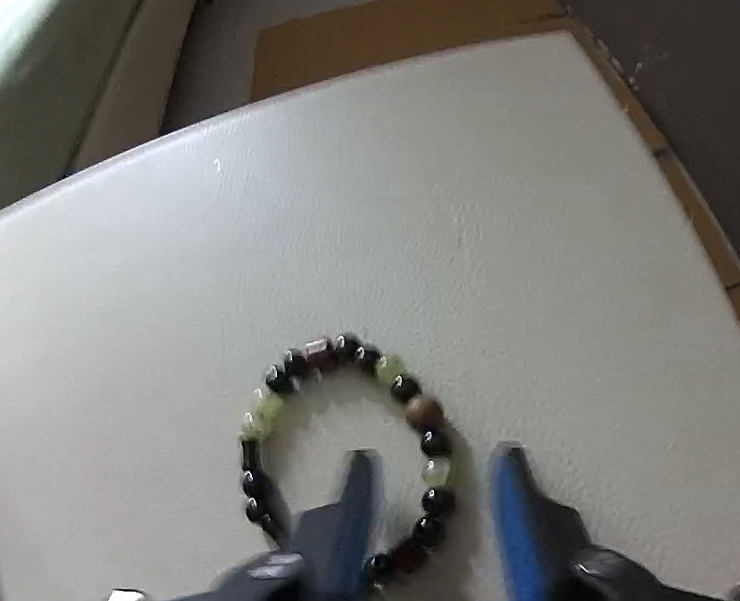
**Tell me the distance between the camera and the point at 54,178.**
Depth: 50.5 cm.

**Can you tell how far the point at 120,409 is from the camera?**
I'd estimate 15.9 cm.

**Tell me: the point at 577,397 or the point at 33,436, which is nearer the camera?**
The point at 577,397 is closest.

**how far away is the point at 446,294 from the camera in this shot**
The depth is 15.0 cm.

